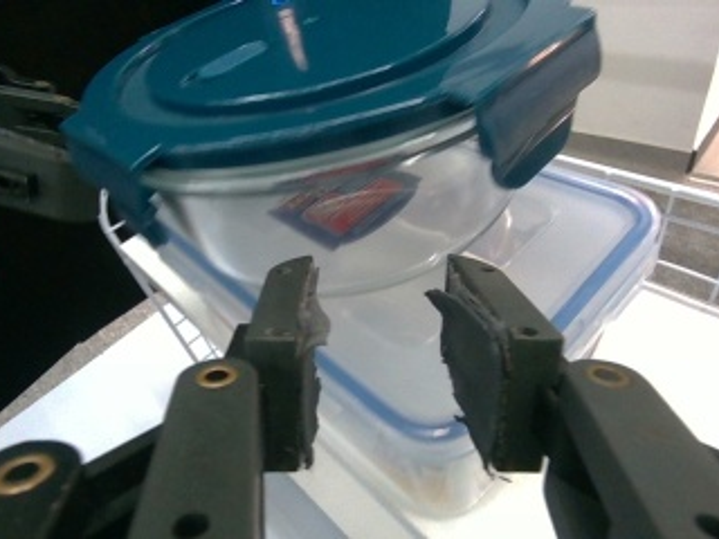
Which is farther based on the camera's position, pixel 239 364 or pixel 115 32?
pixel 115 32

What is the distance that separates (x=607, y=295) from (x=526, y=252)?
2.8 cm

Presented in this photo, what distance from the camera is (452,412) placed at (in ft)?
0.368

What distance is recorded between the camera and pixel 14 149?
0.522 feet

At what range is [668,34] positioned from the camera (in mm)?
1392

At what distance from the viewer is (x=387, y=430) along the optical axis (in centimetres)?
12.9

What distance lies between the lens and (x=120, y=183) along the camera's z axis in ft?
0.450

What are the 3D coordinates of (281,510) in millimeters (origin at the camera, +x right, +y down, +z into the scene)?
(-62, 192, 384)

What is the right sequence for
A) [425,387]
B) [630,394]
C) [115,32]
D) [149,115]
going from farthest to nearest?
[115,32] > [149,115] > [425,387] > [630,394]

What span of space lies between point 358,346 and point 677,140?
1771mm

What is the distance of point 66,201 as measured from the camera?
16.4 cm

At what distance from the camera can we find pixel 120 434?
0.465 m

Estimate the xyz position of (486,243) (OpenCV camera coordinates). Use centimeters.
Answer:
(4.4, -0.9, 17.3)

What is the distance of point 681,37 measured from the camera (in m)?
1.381

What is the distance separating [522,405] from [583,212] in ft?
0.388

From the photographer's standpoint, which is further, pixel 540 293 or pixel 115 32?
pixel 115 32

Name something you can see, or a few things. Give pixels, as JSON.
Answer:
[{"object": "bowl", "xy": [335, 212]}]
